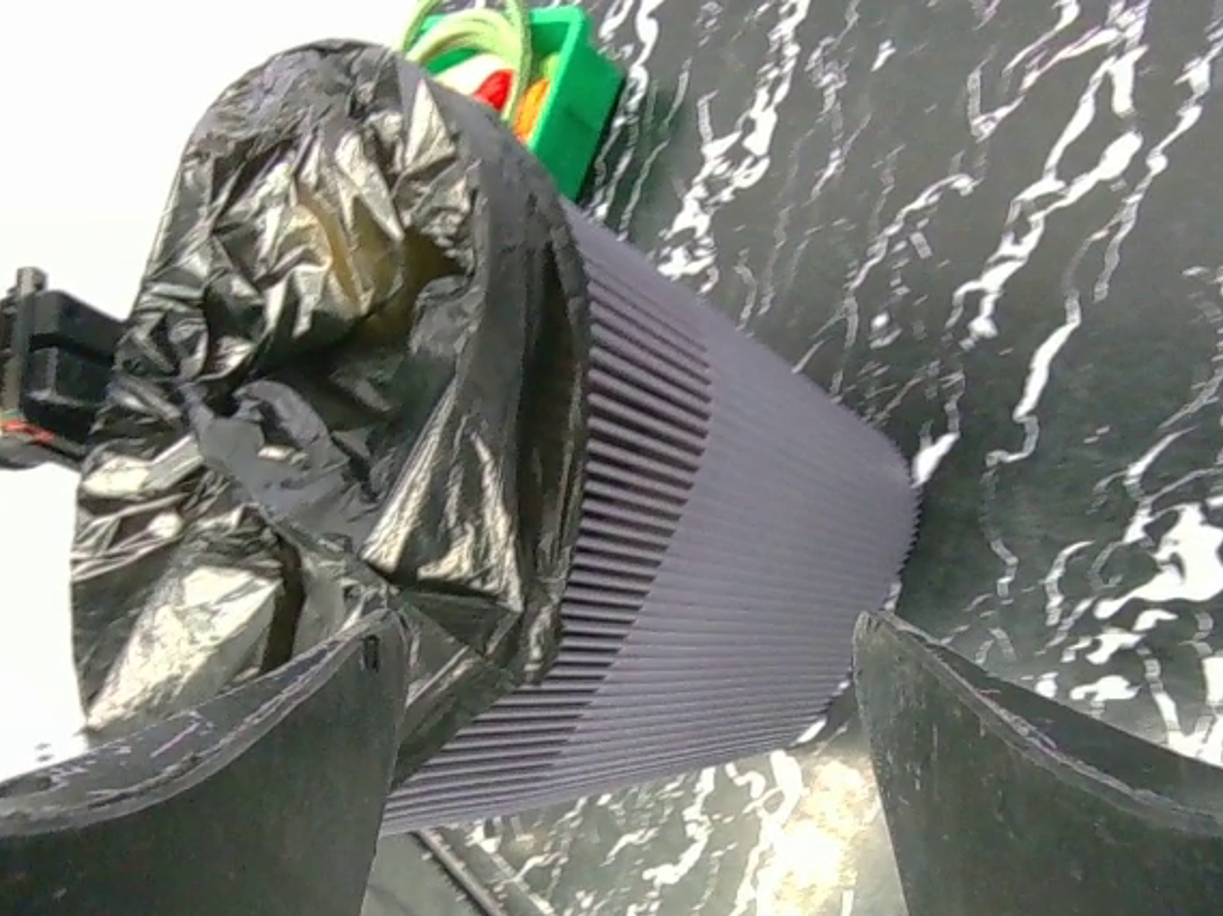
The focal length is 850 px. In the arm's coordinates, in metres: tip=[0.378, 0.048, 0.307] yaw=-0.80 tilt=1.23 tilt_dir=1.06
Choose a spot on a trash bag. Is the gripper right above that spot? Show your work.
Trash bag: pixel (338, 435)
Going straight down, the gripper lands at: (1071, 697)
Offset right in the image ≈ -0.116 m
Offset up in the image ≈ 0.069 m
Image right, in the arm's axes = (cos(yaw), sin(yaw)) = (cos(-0.80), sin(-0.80)) = (0.697, -0.717)
Image up, in the arm's axes = (-sin(yaw), cos(yaw)) = (0.717, 0.697)
Move = offset right × image right + offset up × image up = -0.116 × (0.697, -0.717) + 0.069 × (0.717, 0.697) = (-0.031, 0.131) m
New position = tip + move = (0.378, 0.048) + (-0.031, 0.131) = (0.347, 0.179) m
Distance to move = √((-0.031)² + 0.131²) = 0.135 m
Lined up (within 0.02 m)? 0.135 ≥ 0.02, so no
